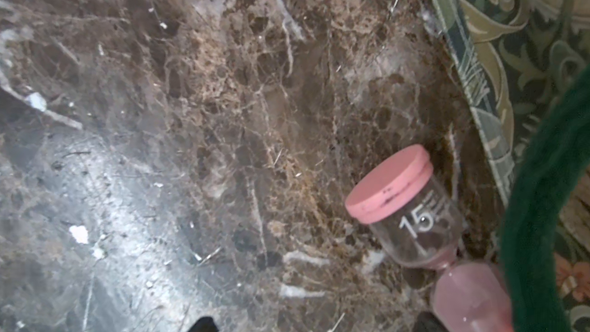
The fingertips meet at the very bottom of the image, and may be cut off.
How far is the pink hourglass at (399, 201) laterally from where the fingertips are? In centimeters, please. right 3.2 centimeters
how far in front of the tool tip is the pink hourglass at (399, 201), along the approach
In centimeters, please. 3.8 centimeters
